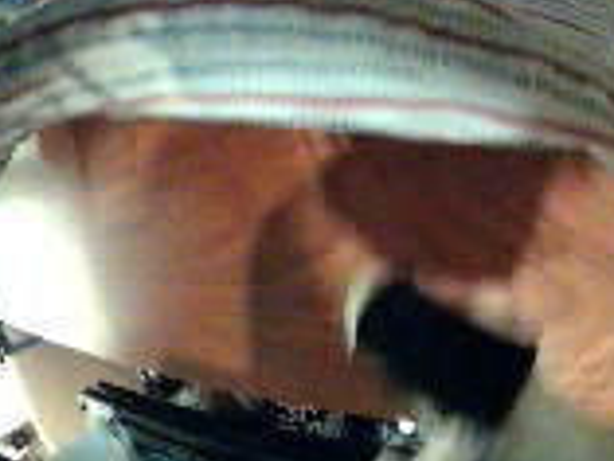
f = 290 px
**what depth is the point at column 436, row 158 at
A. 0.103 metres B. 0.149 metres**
A. 0.103 metres

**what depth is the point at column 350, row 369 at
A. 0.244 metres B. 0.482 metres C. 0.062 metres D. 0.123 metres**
D. 0.123 metres

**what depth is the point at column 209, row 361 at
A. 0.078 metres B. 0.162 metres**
B. 0.162 metres

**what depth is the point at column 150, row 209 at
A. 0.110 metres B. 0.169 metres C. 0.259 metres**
B. 0.169 metres

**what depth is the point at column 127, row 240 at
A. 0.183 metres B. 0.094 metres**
A. 0.183 metres

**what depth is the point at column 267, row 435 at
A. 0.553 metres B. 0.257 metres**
B. 0.257 metres

